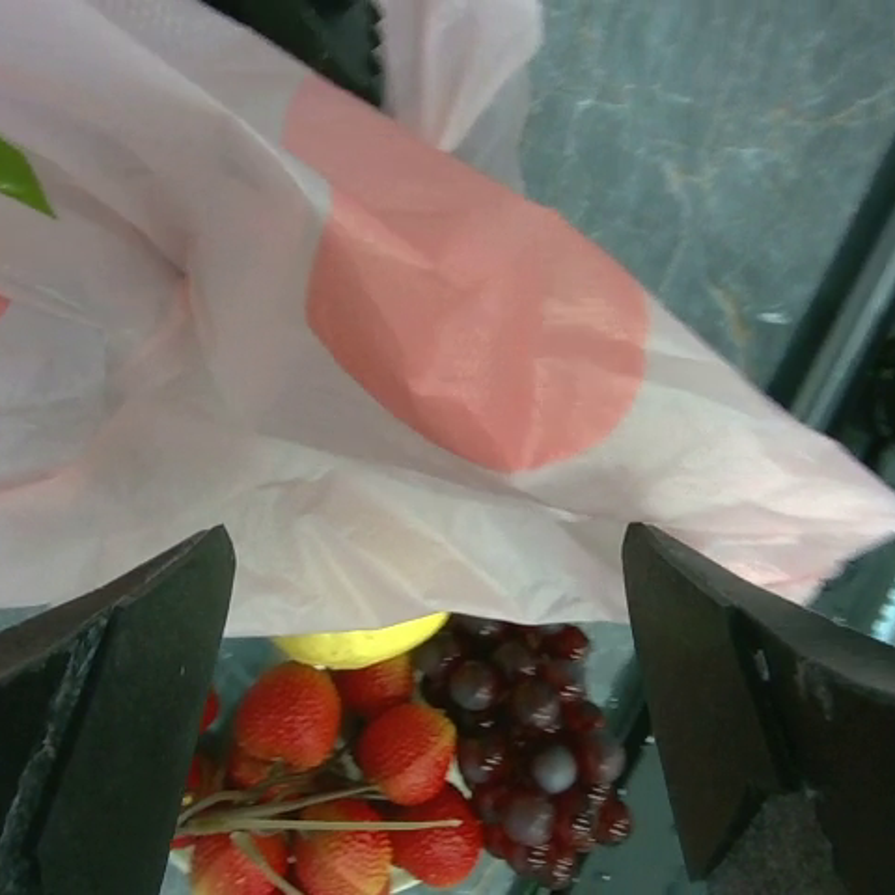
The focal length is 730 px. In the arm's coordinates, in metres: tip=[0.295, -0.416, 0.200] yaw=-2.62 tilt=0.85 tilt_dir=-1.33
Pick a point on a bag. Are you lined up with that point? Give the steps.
Bag: at (159, 293)
Going straight down, the gripper lands at: (307, 465)
Gap right in the image: about -0.052 m
Gap up in the image: about 0.054 m
Image right, in the arm's axes = (cos(yaw), sin(yaw)) = (cos(-2.62), sin(-2.62)) = (-0.867, -0.498)
Image up, in the arm's axes = (-sin(yaw), cos(yaw)) = (0.498, -0.867)
Move = gap right * image right + gap up * image up = -0.052 * (-0.867, -0.498) + 0.054 * (0.498, -0.867) = (0.072, -0.021) m
New position = tip + move = (0.295, -0.416) + (0.072, -0.021) = (0.367, -0.437) m
Length of the move = sqrt(0.072^2 + (-0.021)^2) = 0.075 m
Lined up (within 0.02 m)? 0.075 >= 0.02, so no
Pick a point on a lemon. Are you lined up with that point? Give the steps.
Lemon: at (342, 651)
Going straight down, the gripper lands at: (307, 465)
Gap right in the image: about 0.002 m
Gap up in the image: about -0.061 m
Image right, in the arm's axes = (cos(yaw), sin(yaw)) = (cos(-2.62), sin(-2.62)) = (-0.867, -0.498)
Image up, in the arm's axes = (-sin(yaw), cos(yaw)) = (0.498, -0.867)
Move = gap right * image right + gap up * image up = 0.002 * (-0.867, -0.498) + (-0.061) * (0.498, -0.867) = (-0.032, 0.052) m
New position = tip + move = (0.295, -0.416) + (-0.032, 0.052) = (0.263, -0.364) m
Length of the move = sqrt((-0.032)^2 + 0.052^2) = 0.061 m
Lined up (within 0.02 m)? 0.061 >= 0.02, so no
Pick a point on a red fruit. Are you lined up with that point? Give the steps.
Red fruit: at (288, 716)
Going straight down, the gripper lands at: (307, 465)
Gap right in the image: about -0.016 m
Gap up in the image: about -0.089 m
Image right, in the arm's axes = (cos(yaw), sin(yaw)) = (cos(-2.62), sin(-2.62)) = (-0.867, -0.498)
Image up, in the arm's axes = (-sin(yaw), cos(yaw)) = (0.498, -0.867)
Move = gap right * image right + gap up * image up = -0.016 * (-0.867, -0.498) + (-0.089) * (0.498, -0.867) = (-0.030, 0.085) m
New position = tip + move = (0.295, -0.416) + (-0.030, 0.085) = (0.265, -0.331) m
Length of the move = sqrt((-0.030)^2 + 0.085^2) = 0.090 m
Lined up (within 0.02 m)? 0.090 >= 0.02, so no
